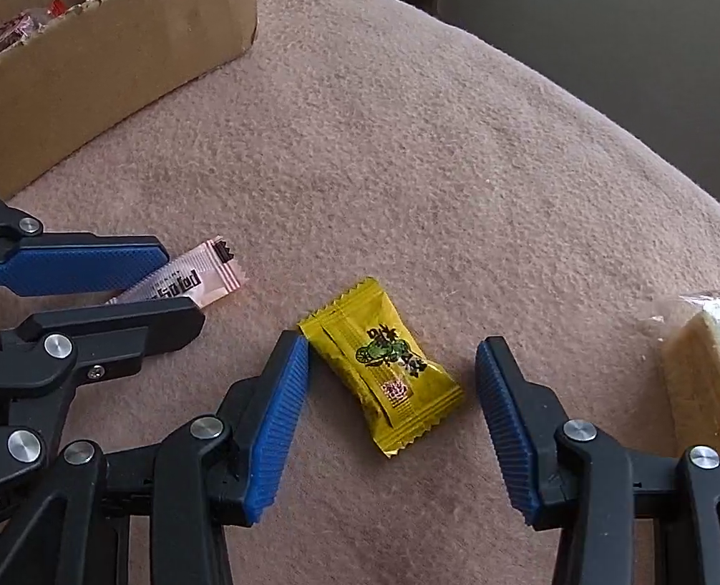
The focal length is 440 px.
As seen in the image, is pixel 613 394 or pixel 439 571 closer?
pixel 439 571

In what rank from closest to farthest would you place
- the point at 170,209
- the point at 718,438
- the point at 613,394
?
1. the point at 718,438
2. the point at 613,394
3. the point at 170,209

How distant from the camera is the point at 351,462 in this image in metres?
0.114

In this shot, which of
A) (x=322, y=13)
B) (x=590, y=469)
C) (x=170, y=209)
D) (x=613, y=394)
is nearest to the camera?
(x=590, y=469)

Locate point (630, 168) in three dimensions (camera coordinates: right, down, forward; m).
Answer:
(0.119, -0.052, 0.162)

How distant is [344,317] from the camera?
0.126 metres

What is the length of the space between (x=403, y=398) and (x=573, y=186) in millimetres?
109

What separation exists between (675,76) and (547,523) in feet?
2.092

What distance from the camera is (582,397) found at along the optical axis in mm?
122

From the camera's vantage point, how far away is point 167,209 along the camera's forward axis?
0.147m

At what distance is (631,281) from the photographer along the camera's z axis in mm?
139

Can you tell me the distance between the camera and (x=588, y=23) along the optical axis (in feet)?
1.583

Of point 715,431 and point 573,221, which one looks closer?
point 715,431

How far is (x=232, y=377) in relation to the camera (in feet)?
0.403

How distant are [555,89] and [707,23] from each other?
0.450m

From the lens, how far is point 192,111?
0.556 feet

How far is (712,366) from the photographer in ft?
0.322

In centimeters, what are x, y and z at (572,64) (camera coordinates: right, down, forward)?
(32.5, -34.2, 55.0)

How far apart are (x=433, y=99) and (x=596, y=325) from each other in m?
0.115

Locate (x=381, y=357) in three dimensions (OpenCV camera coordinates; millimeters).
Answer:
(6, 18, 120)

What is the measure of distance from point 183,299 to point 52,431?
5.8 centimetres

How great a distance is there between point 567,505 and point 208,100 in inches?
7.58

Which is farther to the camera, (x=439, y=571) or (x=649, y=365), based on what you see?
(x=649, y=365)
